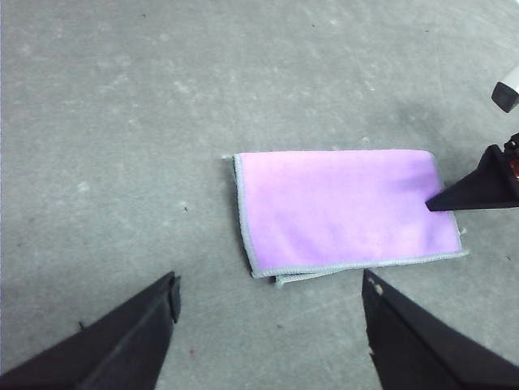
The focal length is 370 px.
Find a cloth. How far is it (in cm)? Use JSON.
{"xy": [323, 213], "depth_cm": 34.4}
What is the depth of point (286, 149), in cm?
38.6
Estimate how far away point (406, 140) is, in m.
0.46
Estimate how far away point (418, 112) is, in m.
0.49
